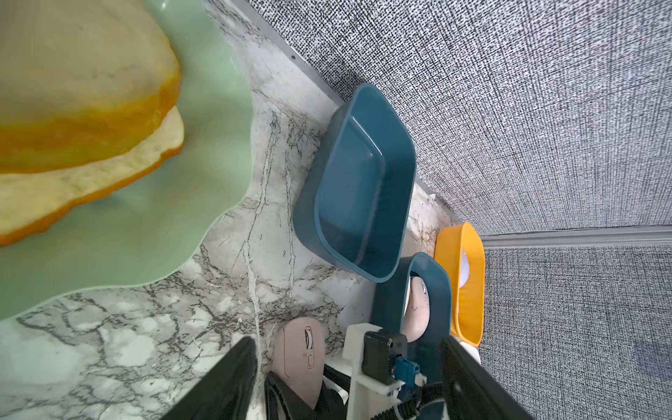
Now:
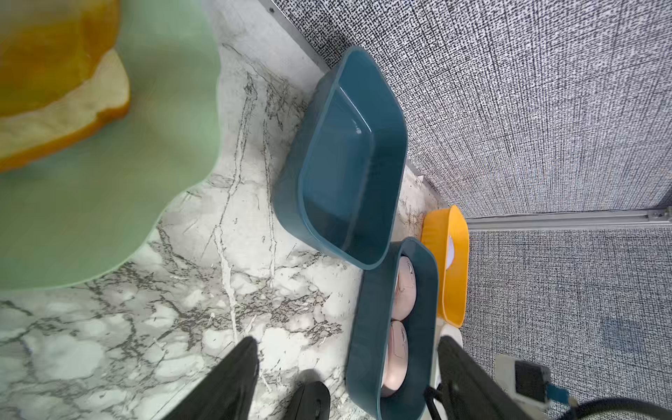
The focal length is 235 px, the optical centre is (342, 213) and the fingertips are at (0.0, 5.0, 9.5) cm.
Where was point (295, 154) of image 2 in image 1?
[312, 178]
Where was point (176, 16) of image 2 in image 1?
[221, 77]
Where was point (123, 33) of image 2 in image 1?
[181, 92]
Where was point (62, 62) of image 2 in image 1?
[145, 120]
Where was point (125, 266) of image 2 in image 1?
[173, 274]
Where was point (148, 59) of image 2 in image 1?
[197, 108]
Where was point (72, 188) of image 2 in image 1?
[140, 211]
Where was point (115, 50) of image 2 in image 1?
[176, 105]
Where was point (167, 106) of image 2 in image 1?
[212, 144]
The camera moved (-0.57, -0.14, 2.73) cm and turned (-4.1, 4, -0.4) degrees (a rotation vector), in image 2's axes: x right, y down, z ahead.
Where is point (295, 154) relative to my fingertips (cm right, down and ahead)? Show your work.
In image 1: (312, 178)
Lens distortion: small
Without the rotation = (312, 178) rotated by (4.1, -4, 0.4) degrees = (295, 160)
Shift in y = 160 - 154 = 6 px, too small to triangulate
Estimated depth: about 23.8 cm
Right of the camera: about -4.8 cm
Down from the camera: about -5.7 cm
From the fingertips = (right, down, depth) - fingertips = (-4.8, -5.7, 23.8) - (0.0, 5.0, 9.5) = (-4.8, -10.7, 14.3) cm
Would the fingertips close on that exact spot? no
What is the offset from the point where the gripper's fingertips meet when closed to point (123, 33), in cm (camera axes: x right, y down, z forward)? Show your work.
In image 1: (181, 92)
Lens distortion: small, but non-square pixels can throw off triangulation
Estimated depth: about 15.0 cm
Right of the camera: about -14.0 cm
Down from the camera: about -10.8 cm
From the fingertips = (right, down, depth) - fingertips = (-14.0, -10.8, 15.0) - (0.0, 5.0, 9.5) = (-14.0, -15.8, 5.5) cm
Would the fingertips close on that exact spot? no
